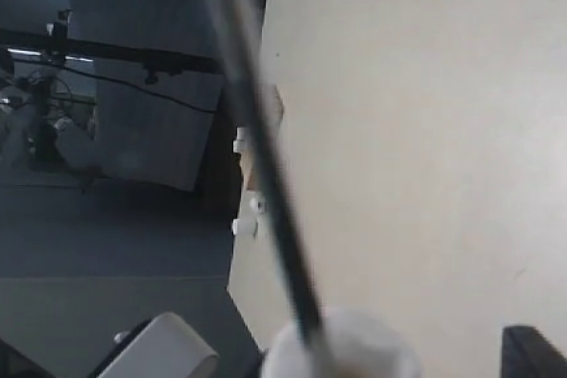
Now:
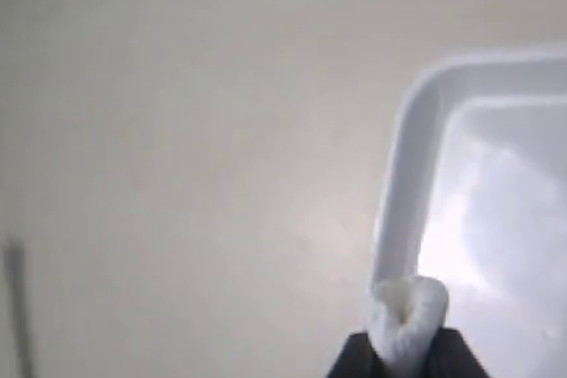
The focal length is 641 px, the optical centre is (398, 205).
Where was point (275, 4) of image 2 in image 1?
out of view
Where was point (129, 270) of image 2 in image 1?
[423, 136]
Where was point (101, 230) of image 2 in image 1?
[397, 99]
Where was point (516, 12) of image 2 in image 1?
out of view
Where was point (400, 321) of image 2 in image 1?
moved
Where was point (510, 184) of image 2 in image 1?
out of view
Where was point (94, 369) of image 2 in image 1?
[388, 229]
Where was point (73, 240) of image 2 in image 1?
[372, 111]
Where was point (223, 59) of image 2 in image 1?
out of view
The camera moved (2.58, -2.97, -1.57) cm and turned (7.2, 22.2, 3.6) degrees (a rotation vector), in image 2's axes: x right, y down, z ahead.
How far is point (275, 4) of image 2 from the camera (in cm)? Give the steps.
Same point in image 1: out of view, so can't triangulate
Depth ≈ 33.5 cm
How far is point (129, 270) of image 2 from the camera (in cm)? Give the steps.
Same point in image 1: (423, 136)
Lens distortion: small
Corrected for the turn = (423, 136) rotated by (-7.2, -22.2, -3.6) degrees = (163, 223)
Disparity in y = 223 - 270 = -47 px
Pixels from centre = 223 - 205 = 18 px
Depth = (focal length · move down - pixels from centre · move ahead) / disparity = (641 · (-2.97) - 18 · (-1.57)) / (-47) = (-1903.77 - (-28.26)) / (-47) = -1875.51 / (-47) = 39.9 cm
